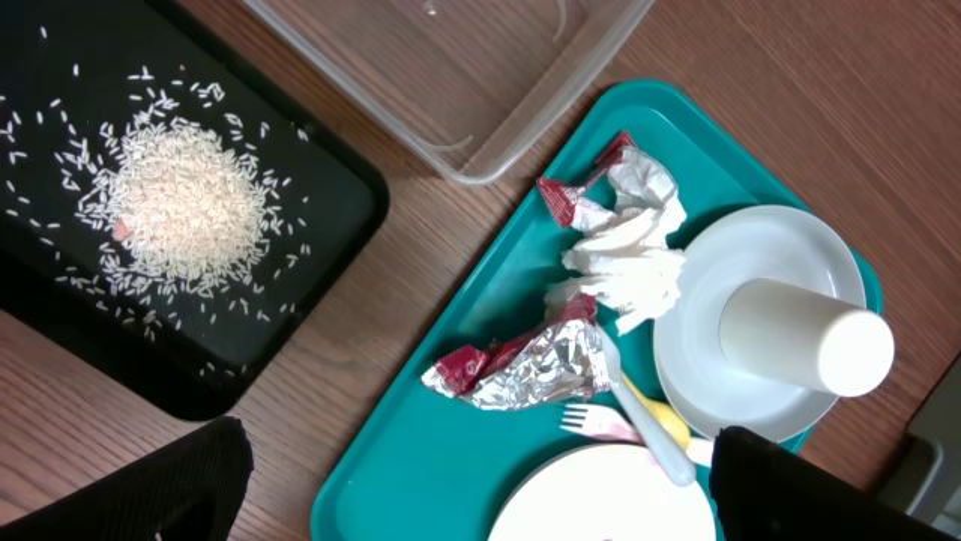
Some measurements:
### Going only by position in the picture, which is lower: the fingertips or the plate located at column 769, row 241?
The fingertips

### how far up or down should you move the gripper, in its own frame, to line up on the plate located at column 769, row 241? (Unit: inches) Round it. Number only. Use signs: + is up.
-3

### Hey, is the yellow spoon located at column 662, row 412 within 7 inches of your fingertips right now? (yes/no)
No

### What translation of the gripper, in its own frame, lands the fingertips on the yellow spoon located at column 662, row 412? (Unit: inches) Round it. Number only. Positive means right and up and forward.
5, -7, 8

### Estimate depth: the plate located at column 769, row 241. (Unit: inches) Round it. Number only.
15

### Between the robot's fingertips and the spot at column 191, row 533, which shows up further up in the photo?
The robot's fingertips

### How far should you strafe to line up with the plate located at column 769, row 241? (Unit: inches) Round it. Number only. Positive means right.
9

